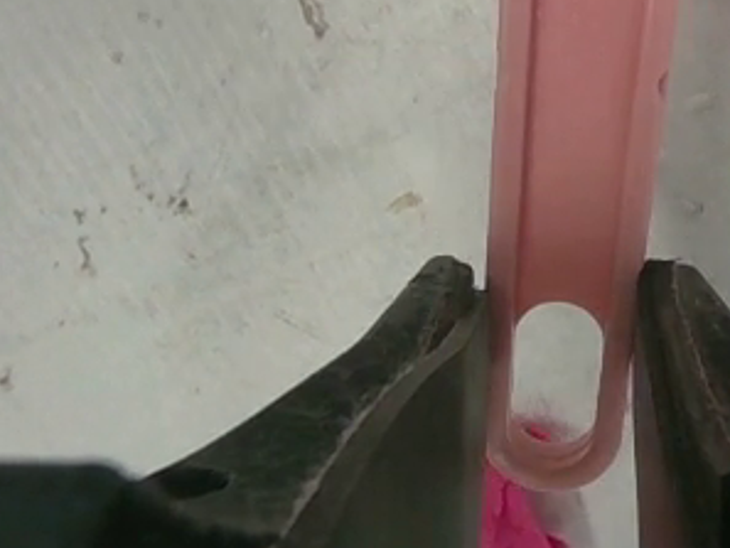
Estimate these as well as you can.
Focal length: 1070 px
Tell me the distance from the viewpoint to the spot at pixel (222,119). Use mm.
227 mm
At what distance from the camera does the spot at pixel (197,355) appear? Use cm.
25.4 cm
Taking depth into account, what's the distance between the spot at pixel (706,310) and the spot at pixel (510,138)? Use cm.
3.7 cm
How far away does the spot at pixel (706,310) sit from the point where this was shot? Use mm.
115 mm
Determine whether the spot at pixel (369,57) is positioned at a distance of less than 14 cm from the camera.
nope
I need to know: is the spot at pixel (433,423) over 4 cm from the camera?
yep
